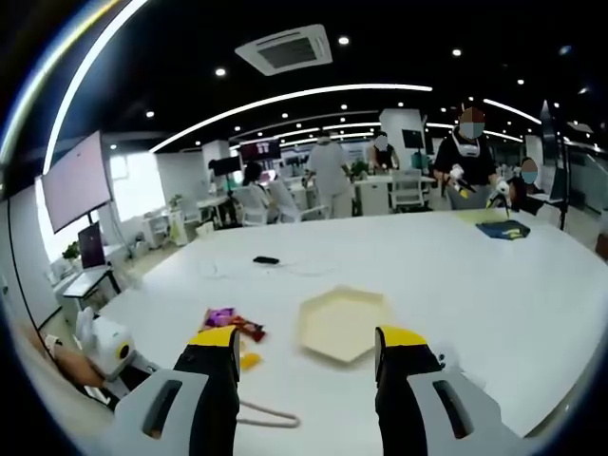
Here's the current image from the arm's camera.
In terms of distance to the camera, between point column 290, row 164 and point column 364, row 163 the larger belongs to point column 290, row 164.
The actual distance between point column 364, row 163 and point column 199, row 164 is close to 17.5 feet.
The estimated depth of point column 199, row 164 from the camera is 18.7 feet.
The estimated distance from point column 369, row 164 to point column 444, row 261 is 10.9 feet.
Measured in 3D, the distance from point column 290, row 164 to point column 142, row 235 is 13.8 feet.
Point column 444, row 261 appears at a camera distance of 1.8 feet.
The depth of point column 142, row 235 is 12.4 feet.
The picture puts point column 228, row 283 at a depth of 2.1 feet.
